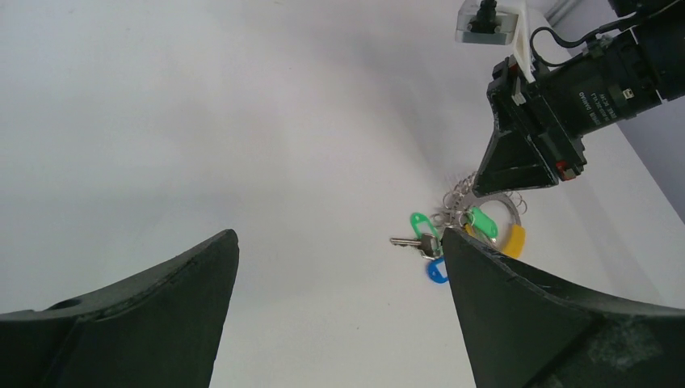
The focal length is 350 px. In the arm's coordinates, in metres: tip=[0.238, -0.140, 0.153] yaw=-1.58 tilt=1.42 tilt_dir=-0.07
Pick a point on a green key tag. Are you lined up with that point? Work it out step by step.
Green key tag: at (484, 222)
Spot straight below the gripper: (269, 308)
Gap right in the picture ~ 0.228 m
Gap up in the picture ~ 0.110 m
Picture right, in the arm's axes = (cos(yaw), sin(yaw)) = (cos(-1.58), sin(-1.58)) = (-0.009, -1.000)
Picture up, in the arm's axes = (-sin(yaw), cos(yaw)) = (1.000, -0.009)
Move = gap right * picture right + gap up * picture up = 0.228 * (-0.009, -1.000) + 0.110 * (1.000, -0.009) = (0.108, -0.229) m
Target = tip + move = (0.238, -0.140) + (0.108, -0.229) = (0.346, -0.369) m
Length of the move = sqrt(0.108**2 + (-0.229)**2) = 0.253 m
Lined up (within 0.02 m)? 0.253 >= 0.02, so no
